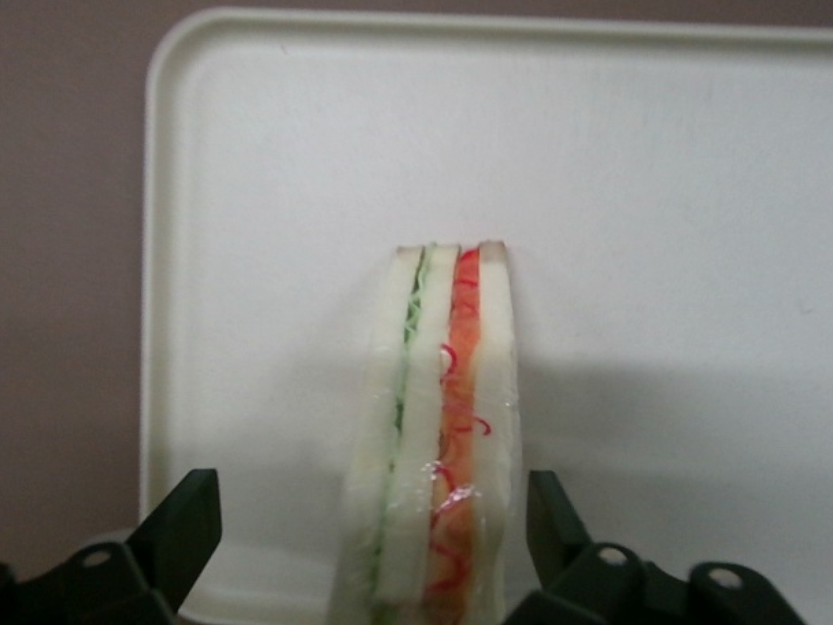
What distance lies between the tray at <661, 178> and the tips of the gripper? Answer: About 16.6 centimeters straight-line.
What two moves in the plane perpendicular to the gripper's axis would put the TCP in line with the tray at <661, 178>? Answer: It's 11.4 centimeters right and 9.6 centimeters up in the gripper's frame.
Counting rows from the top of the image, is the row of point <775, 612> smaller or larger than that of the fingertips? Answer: The row number is larger for point <775, 612>.
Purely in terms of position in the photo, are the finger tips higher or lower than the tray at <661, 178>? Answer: The finger tips are lower in the photo.
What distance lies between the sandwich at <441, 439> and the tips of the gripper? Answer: About 2.4 centimeters straight-line.
